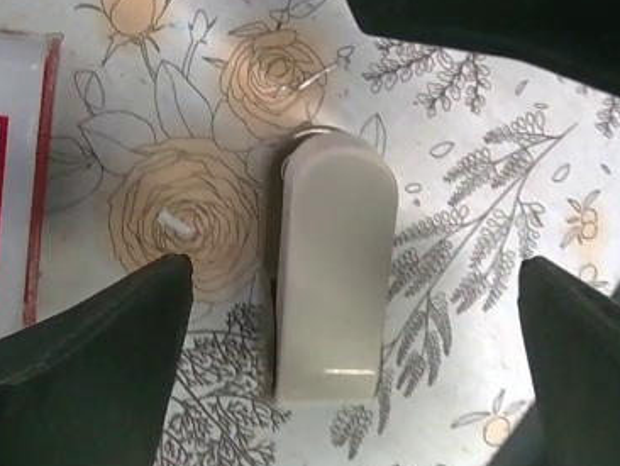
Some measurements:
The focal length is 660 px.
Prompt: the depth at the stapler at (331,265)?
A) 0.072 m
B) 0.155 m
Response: B

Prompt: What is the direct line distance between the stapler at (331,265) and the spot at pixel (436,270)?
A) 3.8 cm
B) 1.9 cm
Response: A

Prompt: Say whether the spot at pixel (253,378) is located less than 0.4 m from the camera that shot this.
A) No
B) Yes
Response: B

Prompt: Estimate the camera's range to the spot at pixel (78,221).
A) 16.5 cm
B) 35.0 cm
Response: A

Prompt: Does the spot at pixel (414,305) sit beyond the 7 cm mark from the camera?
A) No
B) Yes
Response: B

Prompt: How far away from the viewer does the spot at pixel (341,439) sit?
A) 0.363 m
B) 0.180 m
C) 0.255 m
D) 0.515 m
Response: B

